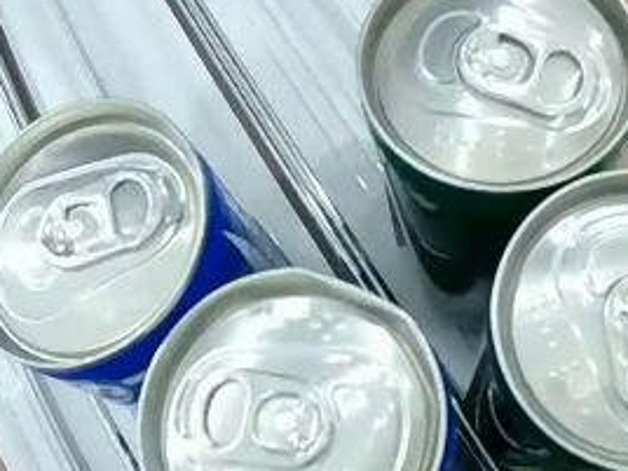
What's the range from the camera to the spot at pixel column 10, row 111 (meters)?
about 0.325 meters
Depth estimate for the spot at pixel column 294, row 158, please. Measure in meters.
about 0.297 meters
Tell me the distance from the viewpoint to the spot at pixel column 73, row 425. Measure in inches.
about 11.2 inches
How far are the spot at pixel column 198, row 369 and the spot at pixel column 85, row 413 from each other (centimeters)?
about 16.3 centimeters
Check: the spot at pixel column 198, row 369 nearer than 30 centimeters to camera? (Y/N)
Y
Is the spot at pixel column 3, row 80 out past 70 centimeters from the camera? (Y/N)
N
